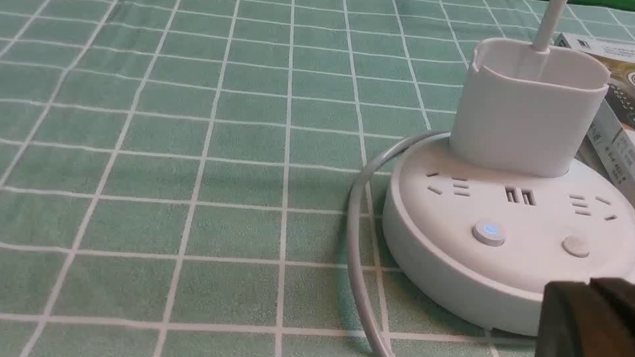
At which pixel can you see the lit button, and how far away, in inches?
489,232, 11.1 inches
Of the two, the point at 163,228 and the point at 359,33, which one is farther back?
point at 359,33
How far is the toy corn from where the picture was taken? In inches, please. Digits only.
not visible
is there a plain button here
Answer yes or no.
yes
